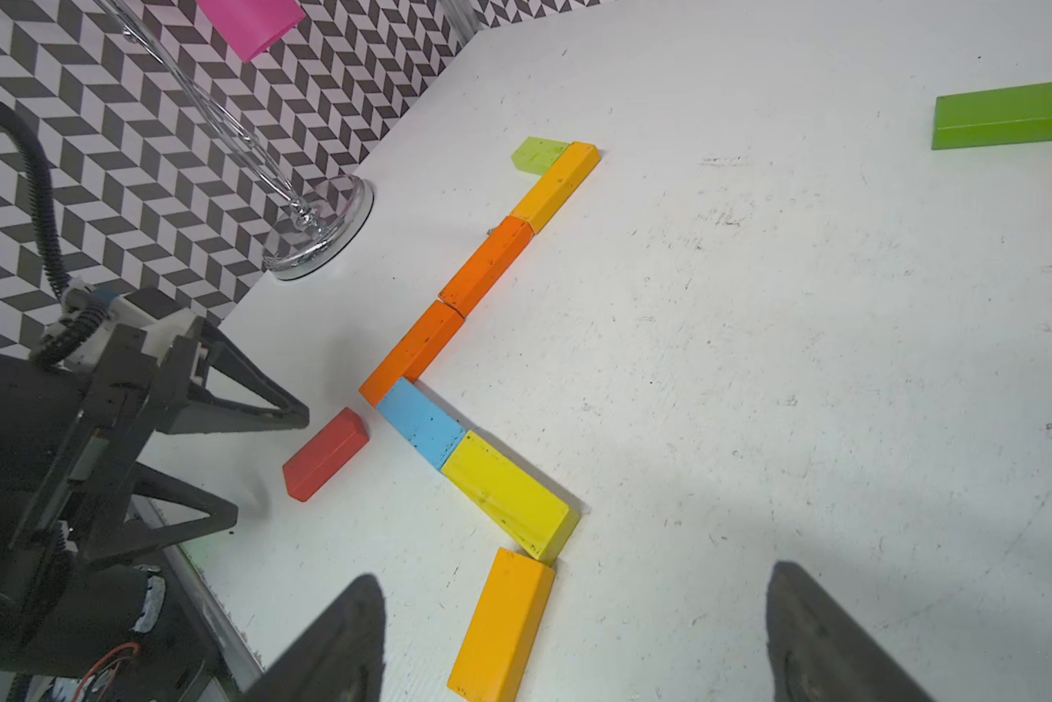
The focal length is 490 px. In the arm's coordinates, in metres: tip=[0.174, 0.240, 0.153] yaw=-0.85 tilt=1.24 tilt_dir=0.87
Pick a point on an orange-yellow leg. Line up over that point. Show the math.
Orange-yellow leg: at (504, 630)
Going straight down, the gripper lands at: (696, 700)
Offset right in the picture: about -0.078 m
Offset up in the picture: about 0.026 m
Picture right, in the arm's axes = (cos(yaw), sin(yaw)) = (cos(-0.85), sin(-0.85)) = (0.660, -0.751)
Picture up, in the arm's axes = (-sin(yaw), cos(yaw)) = (0.751, 0.660)
Move = offset right * picture right + offset up * picture up = -0.078 * (0.660, -0.751) + 0.026 * (0.751, 0.660) = (-0.032, 0.076) m
Goal = tip + move = (0.174, 0.240) + (-0.032, 0.076) = (0.142, 0.316) m
Length of the move = sqrt((-0.032)^2 + 0.076^2) = 0.082 m
Lined up to begin with (within 0.02 m)? 0.082 >= 0.02, so no
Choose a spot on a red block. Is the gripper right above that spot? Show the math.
Red block: at (326, 452)
Going straight down, the gripper lands at: (696, 700)
Offset right in the picture: about -0.219 m
Offset up in the picture: about 0.135 m
Picture right, in the arm's axes = (cos(yaw), sin(yaw)) = (cos(-0.85), sin(-0.85)) = (0.660, -0.751)
Picture up, in the arm's axes = (-sin(yaw), cos(yaw)) = (0.751, 0.660)
Move = offset right * picture right + offset up * picture up = -0.219 * (0.660, -0.751) + 0.135 * (0.751, 0.660) = (-0.043, 0.254) m
Goal = tip + move = (0.174, 0.240) + (-0.043, 0.254) = (0.131, 0.494) m
Length of the move = sqrt((-0.043)^2 + 0.254^2) = 0.258 m
Lined up (within 0.02 m)? 0.258 >= 0.02, so no
